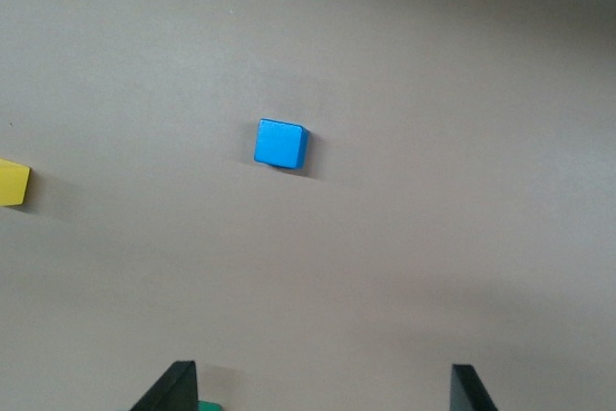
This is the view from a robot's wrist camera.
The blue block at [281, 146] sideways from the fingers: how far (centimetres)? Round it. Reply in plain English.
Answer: About 7 centimeters left, I think.
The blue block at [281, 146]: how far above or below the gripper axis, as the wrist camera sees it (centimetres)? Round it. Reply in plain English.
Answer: About 10 centimeters up.
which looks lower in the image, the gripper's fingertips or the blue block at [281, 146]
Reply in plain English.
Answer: The gripper's fingertips are lower in the image.
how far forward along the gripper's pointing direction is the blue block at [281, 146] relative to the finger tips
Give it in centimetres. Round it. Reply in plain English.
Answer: 34 centimeters forward.
